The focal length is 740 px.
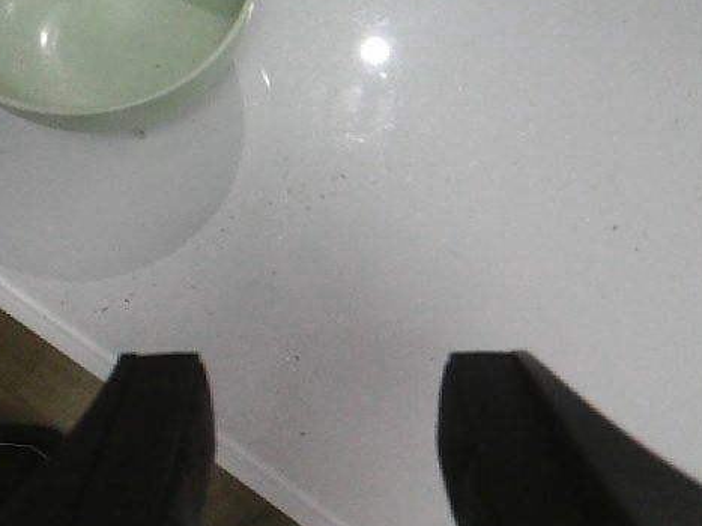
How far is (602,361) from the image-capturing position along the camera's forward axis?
311 millimetres

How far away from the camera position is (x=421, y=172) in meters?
0.329

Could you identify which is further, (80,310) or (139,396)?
(80,310)

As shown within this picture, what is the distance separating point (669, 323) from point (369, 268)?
0.125 meters

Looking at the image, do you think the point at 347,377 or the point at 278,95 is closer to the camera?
the point at 347,377

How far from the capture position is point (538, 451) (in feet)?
0.303

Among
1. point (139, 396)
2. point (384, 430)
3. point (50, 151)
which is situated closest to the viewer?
point (139, 396)

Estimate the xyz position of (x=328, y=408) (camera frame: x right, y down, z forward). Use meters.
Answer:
(-0.009, 0.057, 0.297)

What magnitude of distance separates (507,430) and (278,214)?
0.232 meters

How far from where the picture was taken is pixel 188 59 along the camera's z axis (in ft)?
1.066

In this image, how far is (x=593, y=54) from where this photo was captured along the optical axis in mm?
353

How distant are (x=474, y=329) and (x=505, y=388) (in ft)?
0.686

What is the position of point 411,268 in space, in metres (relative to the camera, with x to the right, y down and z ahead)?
(0.025, 0.002, 0.316)

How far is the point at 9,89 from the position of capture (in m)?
0.300

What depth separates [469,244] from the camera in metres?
0.321

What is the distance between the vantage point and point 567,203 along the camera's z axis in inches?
12.99

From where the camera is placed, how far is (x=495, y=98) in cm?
34.2

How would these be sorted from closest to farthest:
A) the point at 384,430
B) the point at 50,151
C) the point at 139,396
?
the point at 139,396
the point at 384,430
the point at 50,151

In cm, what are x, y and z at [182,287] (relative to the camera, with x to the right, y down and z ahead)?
(-7.0, 1.0, 30.6)

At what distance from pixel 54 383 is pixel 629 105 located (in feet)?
2.872

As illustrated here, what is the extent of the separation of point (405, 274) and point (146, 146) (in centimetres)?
12.6

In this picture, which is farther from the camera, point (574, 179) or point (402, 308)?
point (574, 179)
